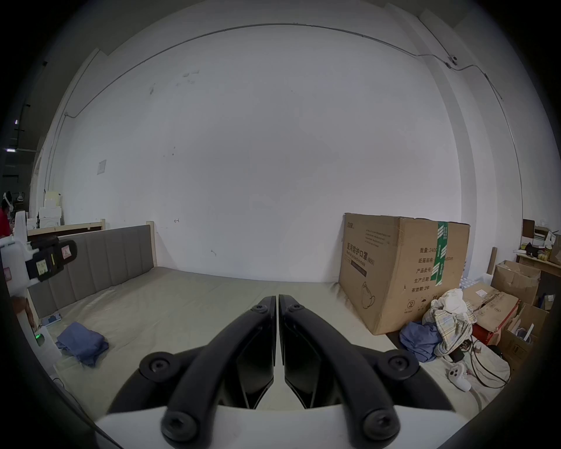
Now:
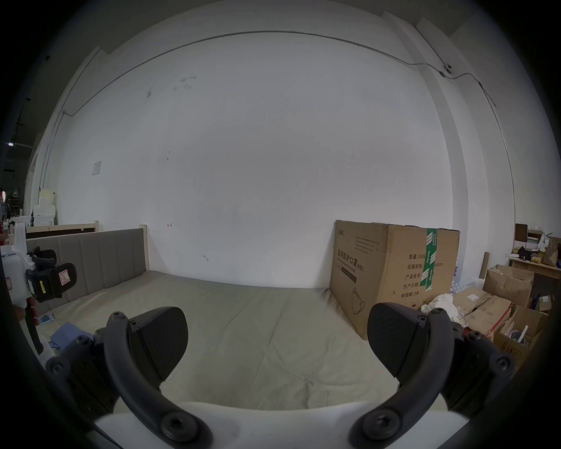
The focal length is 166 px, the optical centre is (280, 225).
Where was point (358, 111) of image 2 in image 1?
[365, 103]
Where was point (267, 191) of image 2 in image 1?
[275, 184]
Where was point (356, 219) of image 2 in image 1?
[365, 212]
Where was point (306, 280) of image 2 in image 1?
[316, 274]
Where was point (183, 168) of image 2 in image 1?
[189, 164]
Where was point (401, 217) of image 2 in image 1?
[410, 209]
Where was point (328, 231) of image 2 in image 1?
[337, 224]
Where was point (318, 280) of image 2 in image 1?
[327, 274]
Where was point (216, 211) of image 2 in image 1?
[224, 205]
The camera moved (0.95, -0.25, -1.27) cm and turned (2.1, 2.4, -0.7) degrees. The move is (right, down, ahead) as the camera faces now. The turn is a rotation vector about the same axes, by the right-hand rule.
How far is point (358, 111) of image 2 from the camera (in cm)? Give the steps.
Same point in image 1: (365, 103)
Lens distortion: too large to triangulate
Depth ≈ 109.2 cm
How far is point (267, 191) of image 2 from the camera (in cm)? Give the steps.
Same point in image 1: (275, 184)
Lens distortion: small
Corrected for the turn = (275, 184) rotated by (-2.1, -2.4, 0.7) degrees = (269, 190)
Disparity in x = 269 − 267 = 2 px, too small to triangulate
Depth ≈ 112.6 cm
